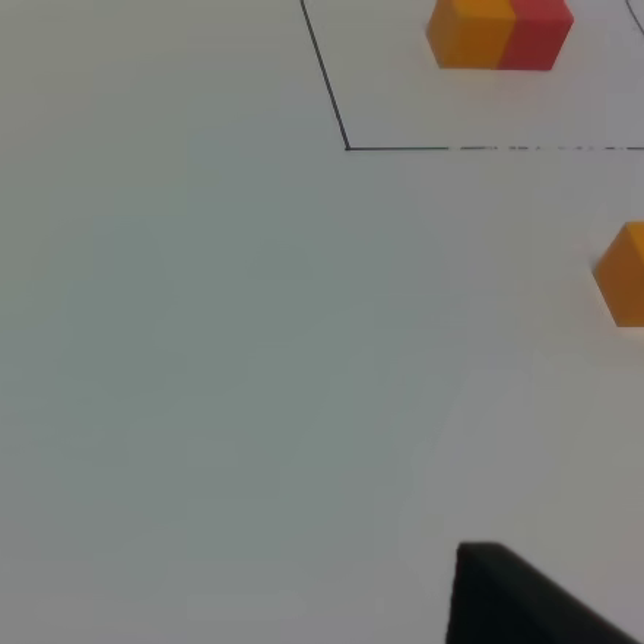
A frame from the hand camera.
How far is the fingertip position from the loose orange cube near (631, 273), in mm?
319mm

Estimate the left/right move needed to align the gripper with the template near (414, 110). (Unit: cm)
right by 11.4cm

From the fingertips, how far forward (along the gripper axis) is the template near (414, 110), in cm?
38.0cm

